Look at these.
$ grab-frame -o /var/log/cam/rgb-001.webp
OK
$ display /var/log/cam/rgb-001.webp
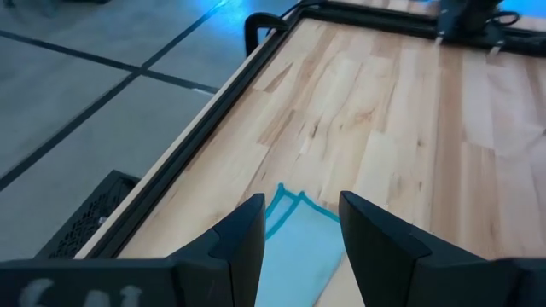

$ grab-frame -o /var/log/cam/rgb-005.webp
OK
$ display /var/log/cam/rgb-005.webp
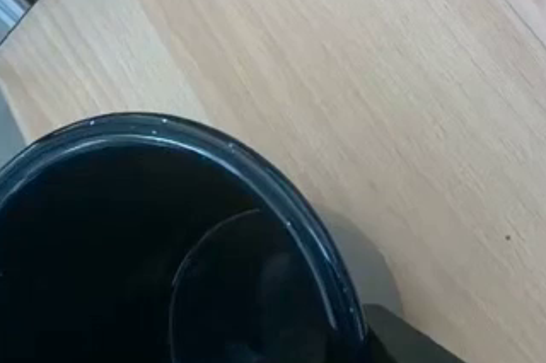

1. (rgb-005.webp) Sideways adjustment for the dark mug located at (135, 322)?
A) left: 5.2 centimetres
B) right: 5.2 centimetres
A) left: 5.2 centimetres
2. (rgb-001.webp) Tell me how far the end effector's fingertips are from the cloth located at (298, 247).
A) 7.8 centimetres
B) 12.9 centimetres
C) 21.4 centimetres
C) 21.4 centimetres
